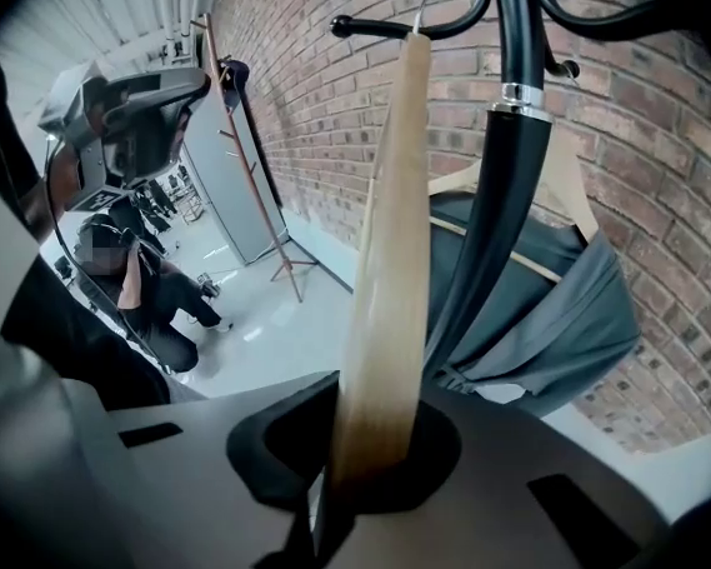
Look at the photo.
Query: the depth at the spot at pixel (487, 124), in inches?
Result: 3.9
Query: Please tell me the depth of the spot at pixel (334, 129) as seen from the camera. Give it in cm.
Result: 60.3
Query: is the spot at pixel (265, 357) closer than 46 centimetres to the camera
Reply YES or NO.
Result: NO
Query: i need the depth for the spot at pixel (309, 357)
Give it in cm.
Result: 104.3
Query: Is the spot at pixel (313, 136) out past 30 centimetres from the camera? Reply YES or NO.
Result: YES
